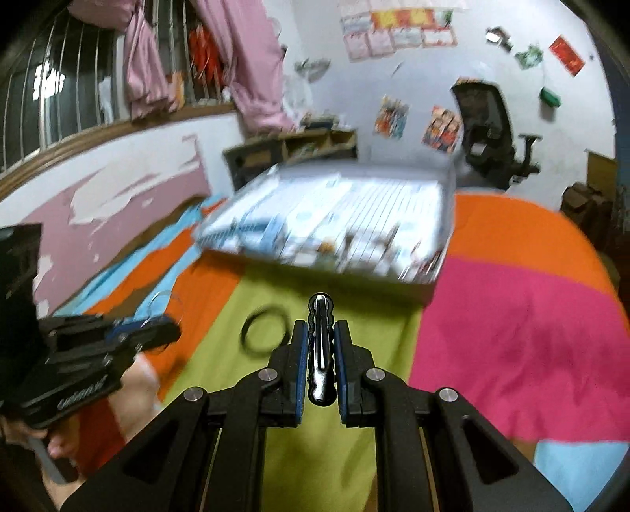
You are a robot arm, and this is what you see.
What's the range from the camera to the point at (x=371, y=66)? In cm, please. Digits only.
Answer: 150.7
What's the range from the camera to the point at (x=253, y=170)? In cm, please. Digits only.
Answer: 119.1
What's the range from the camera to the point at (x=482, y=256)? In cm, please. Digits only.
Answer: 22.0
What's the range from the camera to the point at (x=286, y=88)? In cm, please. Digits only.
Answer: 158.9
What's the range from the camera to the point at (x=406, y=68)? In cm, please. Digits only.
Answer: 139.5
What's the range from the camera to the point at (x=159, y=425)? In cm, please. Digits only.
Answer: 4.8
